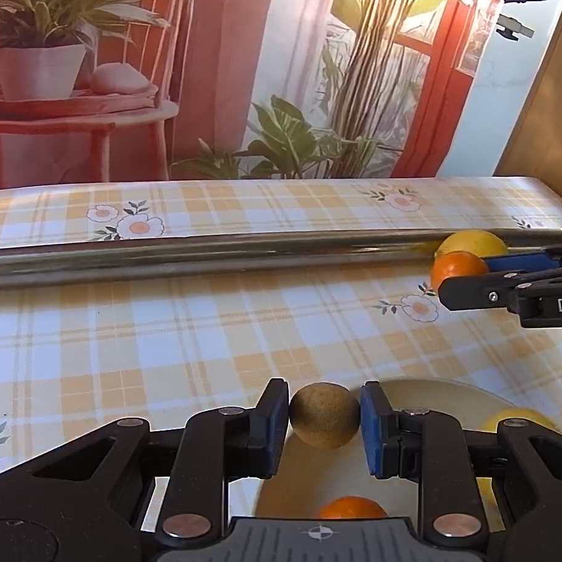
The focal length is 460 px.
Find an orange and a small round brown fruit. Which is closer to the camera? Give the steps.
Orange: at (348, 507), depth ≈ 18.3 cm
Small round brown fruit: at (324, 413), depth ≈ 14.2 cm
Comparison: 14.2 < 18.3
Answer: small round brown fruit
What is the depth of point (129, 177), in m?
0.681
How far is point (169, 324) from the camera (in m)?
0.279
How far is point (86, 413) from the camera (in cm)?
21.7
